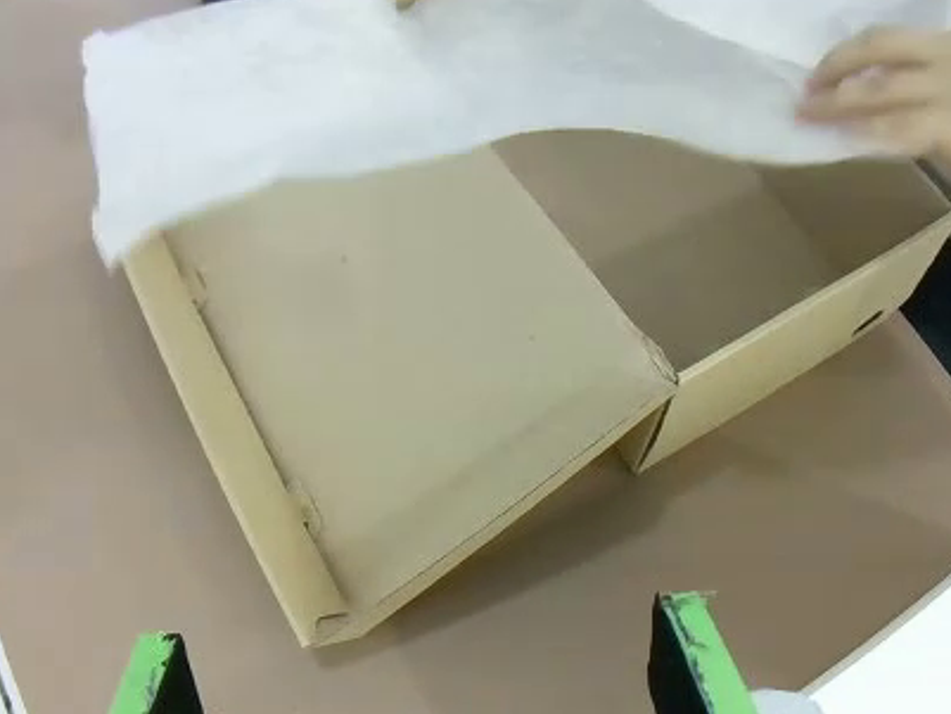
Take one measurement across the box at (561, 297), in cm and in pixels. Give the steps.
Real span ≈ 18.6 cm
Edges: (487, 148), (646, 466)
Apparent span = √((646 - 487)² + (466 - 148)²) = 356 px
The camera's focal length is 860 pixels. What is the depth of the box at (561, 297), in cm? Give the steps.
Depth = focal length · real span / apparent span = 860 · 18.6 / 356 = 44.9 cm
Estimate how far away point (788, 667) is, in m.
0.422
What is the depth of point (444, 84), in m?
0.459
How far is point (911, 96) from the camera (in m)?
0.332
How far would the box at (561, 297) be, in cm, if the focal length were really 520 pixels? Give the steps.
Depth = focal length · real span / apparent span = 520 · 18.6 / 356 = 27.2 cm
